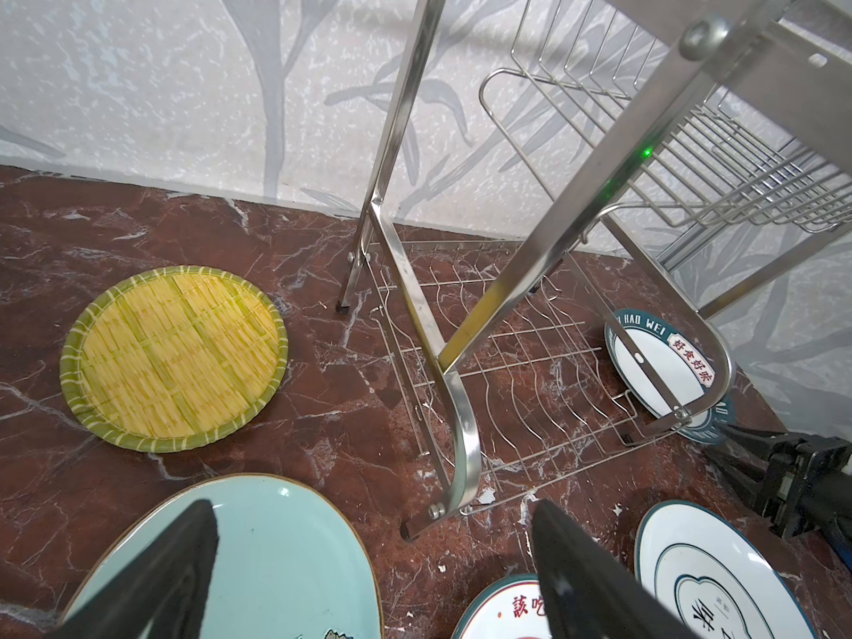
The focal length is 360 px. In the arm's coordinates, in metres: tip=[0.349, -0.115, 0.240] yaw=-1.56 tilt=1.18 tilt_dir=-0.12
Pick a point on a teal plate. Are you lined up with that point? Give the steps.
Teal plate: at (293, 584)
Where the gripper would land if lowered straight down: (283, 596)
Offset right in the image ≈ 0.006 m
Offset up in the image ≈ 0.007 m
Image right, in the arm's axes = (cos(yaw), sin(yaw)) = (cos(-1.56), sin(-1.56)) = (0.011, -1.000)
Image up, in the arm's axes = (-sin(yaw), cos(yaw)) = (1.000, 0.011)
Move = offset right · image right + offset up · image up = 0.006 · (0.011, -1.000) + 0.007 · (1.000, 0.011) = (0.007, -0.006) m
Goal = tip + move = (0.349, -0.115) + (0.007, -0.006) = (0.356, -0.121) m
Length of the move = √(0.007² + (-0.006)²) = 0.009 m
Lined up (within 0.02 m)? 0.009 < 0.02, so yes
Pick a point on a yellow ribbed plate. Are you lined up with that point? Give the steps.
Yellow ribbed plate: at (175, 347)
Where the gripper would land if lowered straight down: (283, 596)
Offset right in the image ≈ -0.126 m
Offset up in the image ≈ 0.176 m
Image right, in the arm's axes = (cos(yaw), sin(yaw)) = (cos(-1.56), sin(-1.56)) = (0.011, -1.000)
Image up, in the arm's axes = (-sin(yaw), cos(yaw)) = (1.000, 0.011)
Move = offset right · image right + offset up · image up = -0.126 · (0.011, -1.000) + 0.176 · (1.000, 0.011) = (0.175, 0.128) m
Goal = tip + move = (0.349, -0.115) + (0.175, 0.128) = (0.524, 0.013) m
Length of the move = √(0.175² + 0.128²) = 0.217 m
Lined up (within 0.02 m)? 0.217 ≥ 0.02, so no
